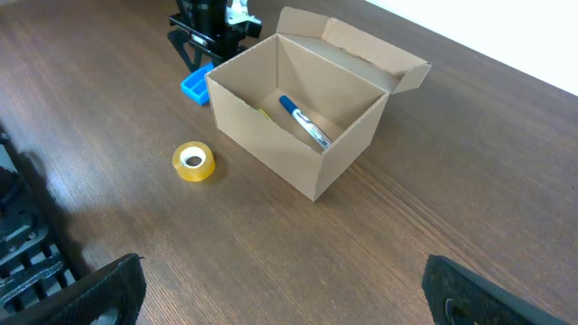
> The blue marker, left or right of the fingertips, and how much? (Unit: centimeters) A rough figure will do.
right: 5 cm
